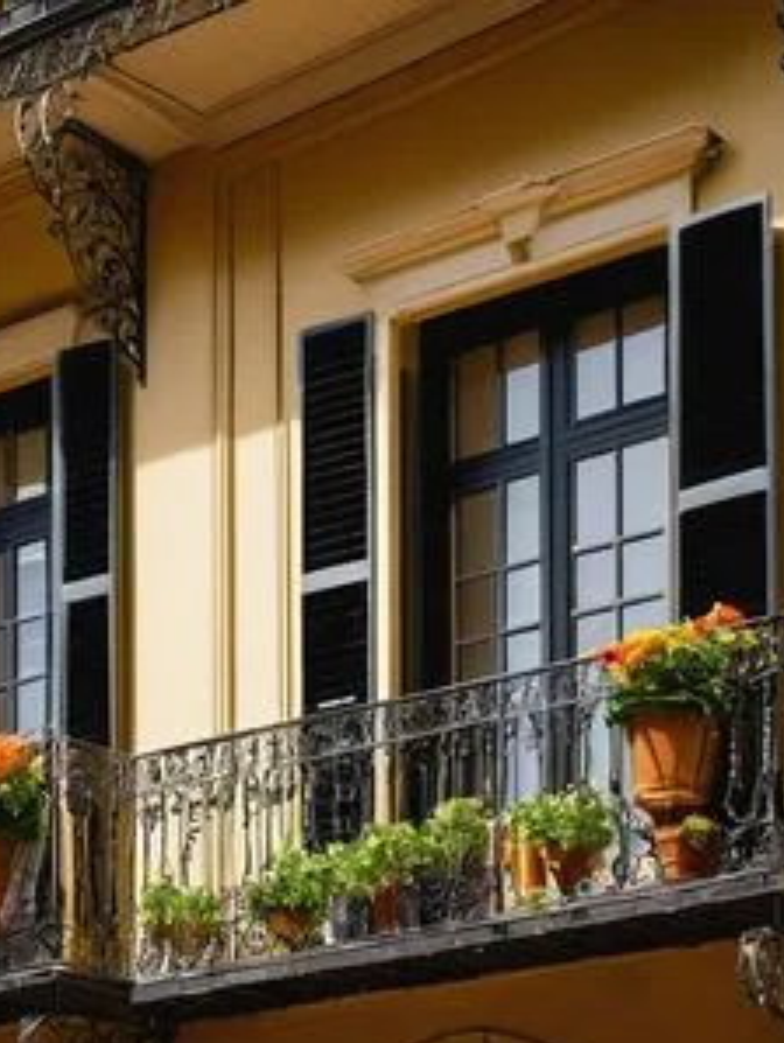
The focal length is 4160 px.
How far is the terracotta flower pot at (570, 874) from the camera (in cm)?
1563.7
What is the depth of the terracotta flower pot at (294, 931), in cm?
1659.4
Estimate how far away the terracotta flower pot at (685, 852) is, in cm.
1525.0
